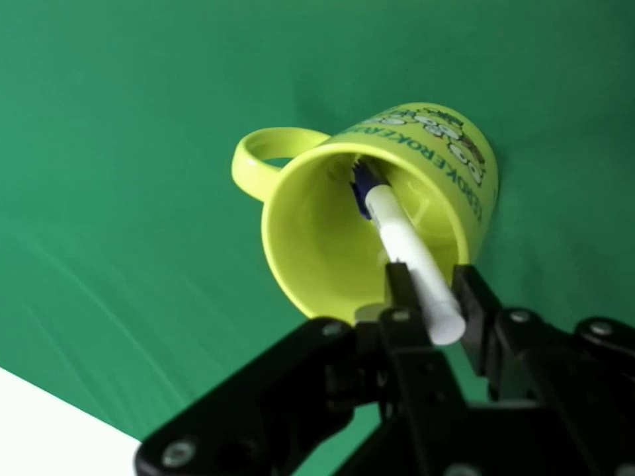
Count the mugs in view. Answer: One
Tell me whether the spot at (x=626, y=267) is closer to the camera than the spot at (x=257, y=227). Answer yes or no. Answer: Yes.
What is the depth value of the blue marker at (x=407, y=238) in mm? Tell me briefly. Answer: Somewhere near 183 mm.
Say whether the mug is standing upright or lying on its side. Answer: Lying on its side
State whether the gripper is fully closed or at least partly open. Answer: At least partly open
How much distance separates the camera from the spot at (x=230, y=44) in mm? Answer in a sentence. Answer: It's roughly 287 mm from the lens.
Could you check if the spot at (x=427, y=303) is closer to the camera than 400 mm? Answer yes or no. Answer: Yes.
